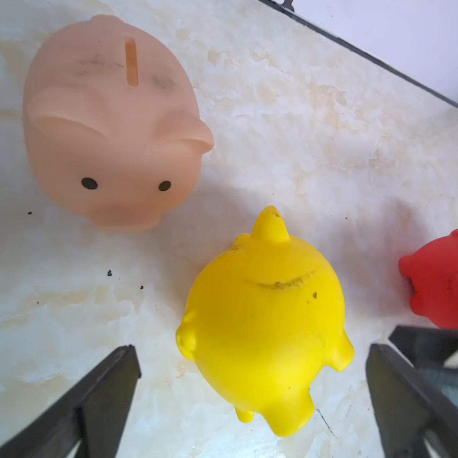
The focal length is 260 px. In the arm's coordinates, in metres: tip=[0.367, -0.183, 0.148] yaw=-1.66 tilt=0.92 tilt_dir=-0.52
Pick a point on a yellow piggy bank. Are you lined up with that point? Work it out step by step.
Yellow piggy bank: pixel (261, 334)
Going straight down, the gripper lands at: (195, 345)
Error right in the picture ≈ 0.028 m
Error up in the picture ≈ 0.005 m
Picture right, in the arm's axes = (cos(yaw), sin(yaw)) = (cos(-1.66), sin(-1.66)) = (-0.089, -0.996)
Picture up, in the arm's axes = (-sin(yaw), cos(yaw)) = (0.996, -0.089)
Move = error right · picture right + error up · picture up = 0.028 · (-0.089, -0.996) + 0.005 · (0.996, -0.089) = (0.002, -0.028) m
Goal = tip + move = (0.367, -0.183) + (0.002, -0.028) = (0.369, -0.211) m
Length of the move = √(0.002² + (-0.028)²) = 0.028 m
Lined up (within 0.02 m)? 0.028 ≥ 0.02, so no
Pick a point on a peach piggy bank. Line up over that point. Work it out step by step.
Peach piggy bank: pixel (117, 137)
Going straight down, the gripper lands at: (195, 345)
Error right in the picture ≈ -0.054 m
Error up in the picture ≈ 0.089 m
Picture right, in the arm's axes = (cos(yaw), sin(yaw)) = (cos(-1.66), sin(-1.66)) = (-0.089, -0.996)
Picture up, in the arm's axes = (-sin(yaw), cos(yaw)) = (0.996, -0.089)
Move = error right · picture right + error up · picture up = -0.054 · (-0.089, -0.996) + 0.089 · (0.996, -0.089) = (0.093, 0.046) m
Goal = tip + move = (0.367, -0.183) + (0.093, 0.046) = (0.460, -0.137) m
Length of the move = √(0.093² + 0.046²) = 0.104 m
Lined up before the move (within 0.02 m)? 0.104 ≥ 0.02, so no
